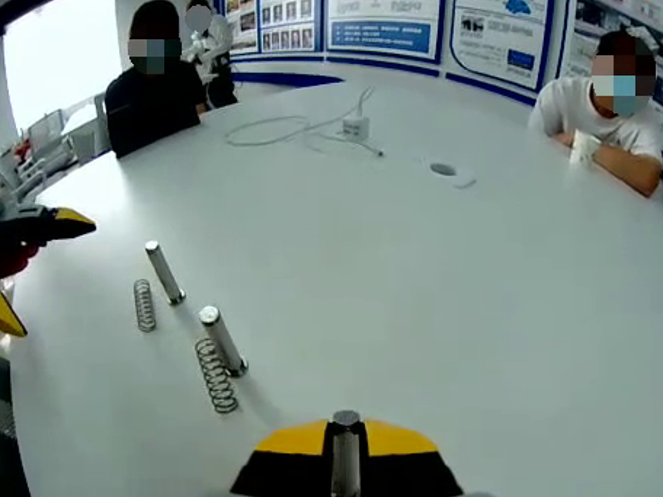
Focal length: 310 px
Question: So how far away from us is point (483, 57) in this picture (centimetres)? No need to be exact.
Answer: Close to 156 centimetres.

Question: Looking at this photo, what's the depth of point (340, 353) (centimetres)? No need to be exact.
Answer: About 20 centimetres.

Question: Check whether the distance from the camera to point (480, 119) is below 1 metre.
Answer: yes

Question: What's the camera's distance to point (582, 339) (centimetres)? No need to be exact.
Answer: About 19 centimetres from the camera.

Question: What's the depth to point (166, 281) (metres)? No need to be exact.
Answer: Somewhere near 0.22 metres.

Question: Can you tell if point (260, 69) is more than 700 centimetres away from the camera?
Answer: no

